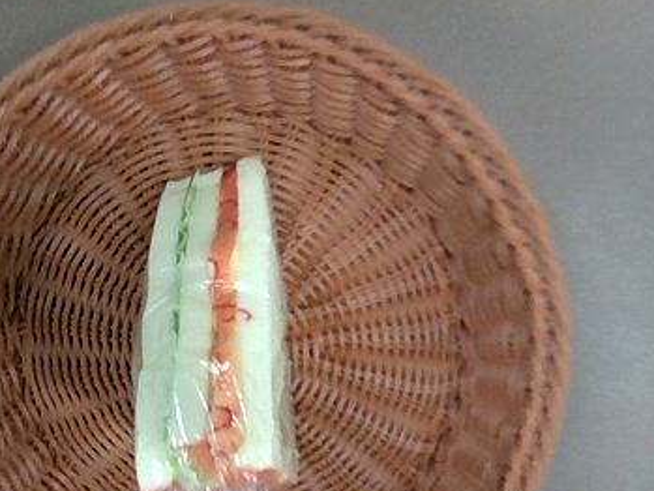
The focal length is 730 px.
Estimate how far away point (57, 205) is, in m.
0.346
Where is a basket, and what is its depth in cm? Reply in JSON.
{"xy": [430, 315], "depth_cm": 34.8}
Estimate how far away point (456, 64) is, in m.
0.341
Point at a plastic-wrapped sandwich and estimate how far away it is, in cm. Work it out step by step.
Location: (212, 381)
Endpoints: (141, 334), (283, 329)
Size in pixels = √((283 − 141)² + (334 − 329)²) = 142 px
Actual size ≈ 5.2 cm
Distance = focal length × actual size ÷ size in pixels = 730 × 5.2 ÷ 142 = 26.7 cm
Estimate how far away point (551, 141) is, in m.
0.345
